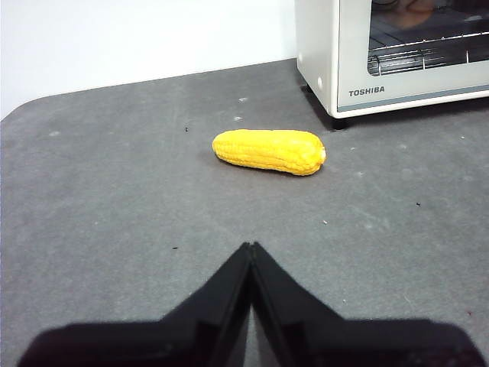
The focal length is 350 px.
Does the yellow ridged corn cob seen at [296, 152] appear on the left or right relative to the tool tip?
Right.
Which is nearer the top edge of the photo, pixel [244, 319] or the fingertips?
The fingertips.
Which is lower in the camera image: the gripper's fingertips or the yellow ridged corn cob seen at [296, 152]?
The gripper's fingertips.
